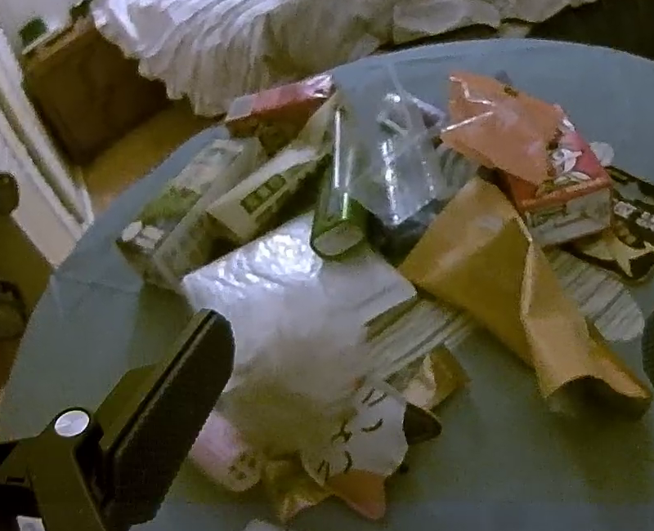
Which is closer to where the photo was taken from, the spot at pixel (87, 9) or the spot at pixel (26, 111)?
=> the spot at pixel (26, 111)
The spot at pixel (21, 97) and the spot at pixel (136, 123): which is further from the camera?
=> the spot at pixel (136, 123)
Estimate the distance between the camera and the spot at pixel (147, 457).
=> ~8cm
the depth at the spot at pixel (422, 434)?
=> ~19cm
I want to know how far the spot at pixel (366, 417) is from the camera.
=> ~19cm
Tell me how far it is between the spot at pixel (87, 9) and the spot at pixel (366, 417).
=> ~235cm
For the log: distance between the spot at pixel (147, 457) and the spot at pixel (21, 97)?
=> ~196cm
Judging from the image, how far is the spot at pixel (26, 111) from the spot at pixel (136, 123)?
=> ~54cm
